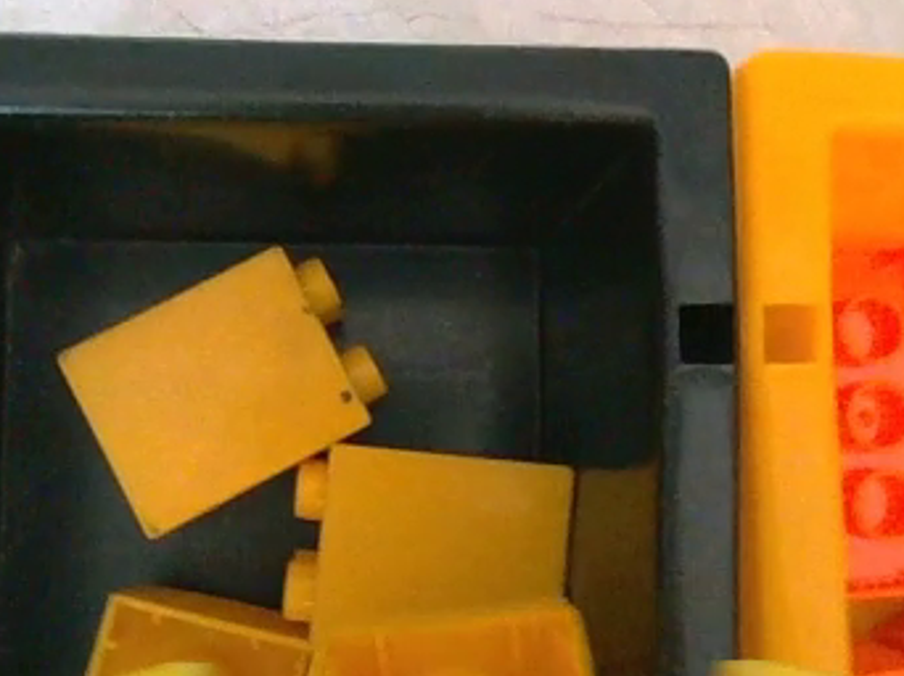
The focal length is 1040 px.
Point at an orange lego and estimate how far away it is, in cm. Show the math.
Location: (204, 394)
Opposite edges: (104, 447), (325, 335)
Apparent span = √((325 − 104)² + (447 − 335)²) = 248 px
Real span ≈ 3.8 cm
Distance from the camera = focal length × real span / apparent span = 1040 × 3.8 / 248 = 15.9 cm
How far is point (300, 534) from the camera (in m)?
0.19
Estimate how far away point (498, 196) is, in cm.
15.9
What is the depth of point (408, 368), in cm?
19.3
